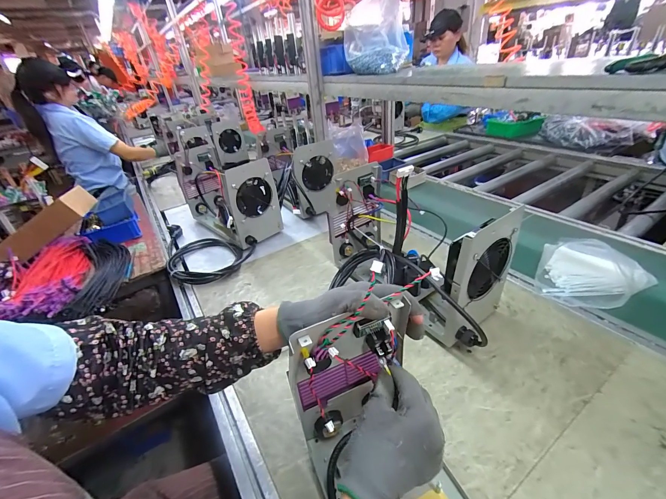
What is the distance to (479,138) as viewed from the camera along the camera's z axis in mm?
1729

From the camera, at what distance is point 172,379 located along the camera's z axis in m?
0.34

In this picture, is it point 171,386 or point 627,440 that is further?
point 627,440

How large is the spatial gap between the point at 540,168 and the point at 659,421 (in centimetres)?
122.6

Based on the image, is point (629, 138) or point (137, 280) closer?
point (137, 280)

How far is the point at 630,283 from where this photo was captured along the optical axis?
0.61 m

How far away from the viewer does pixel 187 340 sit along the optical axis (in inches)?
13.31

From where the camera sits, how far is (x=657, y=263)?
2.233ft

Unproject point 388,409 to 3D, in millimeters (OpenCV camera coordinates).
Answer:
(54, 155, 291)

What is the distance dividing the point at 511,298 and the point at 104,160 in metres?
2.08

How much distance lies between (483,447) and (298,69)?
4.933 ft

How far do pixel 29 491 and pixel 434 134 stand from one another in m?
2.06

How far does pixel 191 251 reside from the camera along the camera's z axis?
89.9 cm

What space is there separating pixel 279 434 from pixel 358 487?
0.23 m

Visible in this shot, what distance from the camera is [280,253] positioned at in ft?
2.80

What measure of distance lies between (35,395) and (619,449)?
0.66 metres

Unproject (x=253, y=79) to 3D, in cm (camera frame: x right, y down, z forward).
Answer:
(-40.8, -87.0, 153.2)

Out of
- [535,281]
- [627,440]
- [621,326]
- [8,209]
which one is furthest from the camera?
[8,209]

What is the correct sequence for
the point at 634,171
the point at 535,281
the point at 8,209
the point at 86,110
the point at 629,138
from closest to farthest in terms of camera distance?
the point at 535,281 < the point at 8,209 < the point at 634,171 < the point at 629,138 < the point at 86,110

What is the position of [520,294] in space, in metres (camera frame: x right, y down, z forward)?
(0.397, 0.096, 0.638)

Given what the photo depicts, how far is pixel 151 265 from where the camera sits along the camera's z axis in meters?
0.82

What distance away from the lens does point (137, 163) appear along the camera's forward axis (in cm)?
177.4

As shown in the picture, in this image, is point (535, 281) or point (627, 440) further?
point (535, 281)
